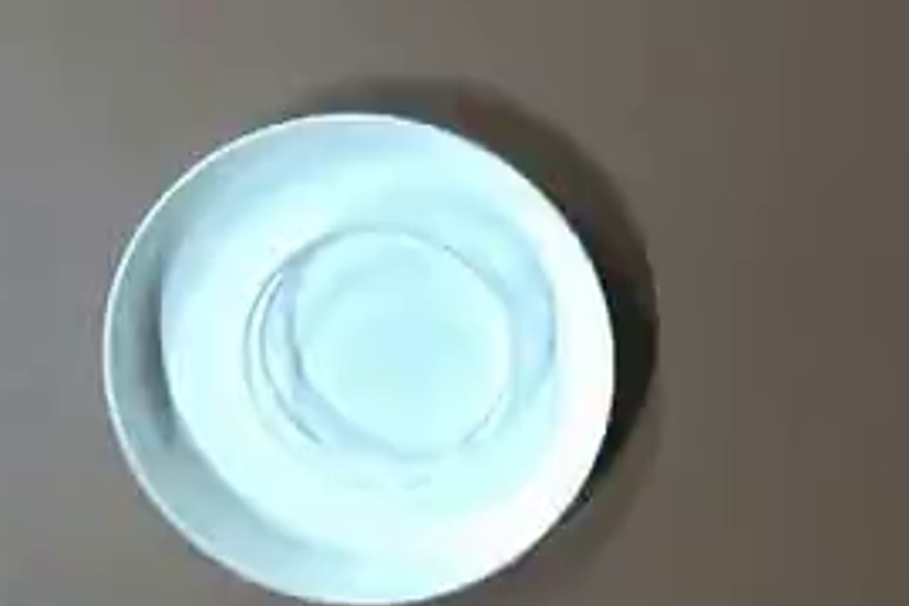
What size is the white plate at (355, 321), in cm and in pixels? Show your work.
Physical size: about 18.4 cm
Opposite edges: (106, 360), (611, 360)
Apparent size = 611 - 106 = 505 px
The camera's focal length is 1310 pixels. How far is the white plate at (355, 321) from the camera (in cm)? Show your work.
Depth = focal length * physical size / apparent size = 1310 * 18.4 / 505 = 47.7 cm
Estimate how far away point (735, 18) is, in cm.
45.5
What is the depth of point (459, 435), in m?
0.492
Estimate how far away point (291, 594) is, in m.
0.493
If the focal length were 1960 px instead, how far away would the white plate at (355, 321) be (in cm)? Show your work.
Depth = focal length * physical size / apparent size = 1960 * 18.4 / 505 = 71.4 cm
